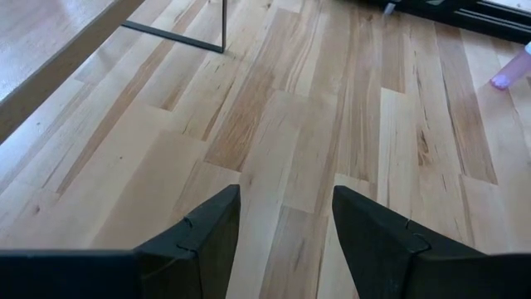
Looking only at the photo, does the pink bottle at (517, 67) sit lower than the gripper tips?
no
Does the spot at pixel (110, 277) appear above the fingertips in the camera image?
no
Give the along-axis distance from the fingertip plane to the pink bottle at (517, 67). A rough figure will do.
about 0.27 meters
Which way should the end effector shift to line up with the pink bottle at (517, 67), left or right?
right
